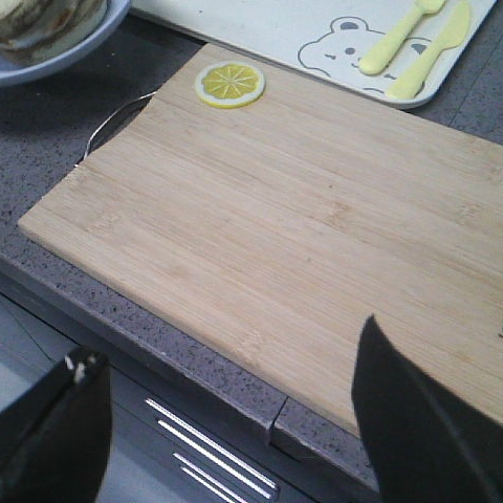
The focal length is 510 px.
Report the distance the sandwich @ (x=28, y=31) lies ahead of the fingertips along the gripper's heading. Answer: approx. 334 millimeters
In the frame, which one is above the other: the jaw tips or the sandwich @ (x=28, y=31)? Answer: the sandwich @ (x=28, y=31)
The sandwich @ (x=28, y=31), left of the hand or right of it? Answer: left
